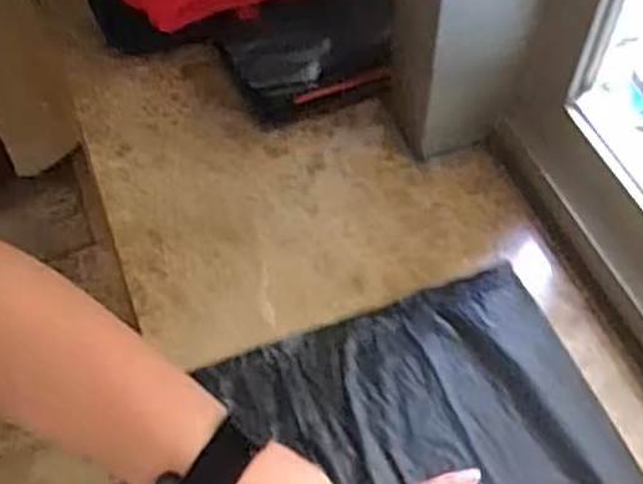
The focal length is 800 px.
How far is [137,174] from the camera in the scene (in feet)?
1.842

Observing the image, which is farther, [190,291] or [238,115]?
[238,115]

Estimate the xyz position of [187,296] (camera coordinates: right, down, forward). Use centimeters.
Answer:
(-8.5, 3.4, 50.8)

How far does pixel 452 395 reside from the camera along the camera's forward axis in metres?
0.477

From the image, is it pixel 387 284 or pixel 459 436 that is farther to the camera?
pixel 387 284

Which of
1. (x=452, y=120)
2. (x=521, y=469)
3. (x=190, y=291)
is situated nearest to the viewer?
(x=521, y=469)

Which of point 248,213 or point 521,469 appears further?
point 248,213

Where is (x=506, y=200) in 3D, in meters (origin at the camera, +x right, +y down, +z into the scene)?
(0.127, -0.029, 0.547)

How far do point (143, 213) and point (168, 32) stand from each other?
155mm

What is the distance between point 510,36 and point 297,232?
0.670 feet

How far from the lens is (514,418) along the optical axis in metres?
0.471

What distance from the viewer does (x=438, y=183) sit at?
0.556 m

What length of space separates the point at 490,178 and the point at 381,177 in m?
0.076

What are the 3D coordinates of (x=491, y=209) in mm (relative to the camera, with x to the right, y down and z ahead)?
(116, -22, 544)

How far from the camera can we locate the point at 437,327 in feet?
1.619

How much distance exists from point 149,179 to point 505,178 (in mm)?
249

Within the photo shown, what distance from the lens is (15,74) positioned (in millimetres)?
1322

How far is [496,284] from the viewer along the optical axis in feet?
1.686

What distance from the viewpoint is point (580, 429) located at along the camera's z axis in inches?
18.38

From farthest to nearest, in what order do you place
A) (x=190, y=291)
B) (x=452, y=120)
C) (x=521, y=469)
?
(x=452, y=120) → (x=190, y=291) → (x=521, y=469)

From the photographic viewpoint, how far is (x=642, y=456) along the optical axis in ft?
1.523

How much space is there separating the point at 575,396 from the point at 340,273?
6.32 inches

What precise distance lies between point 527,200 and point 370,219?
0.359 feet
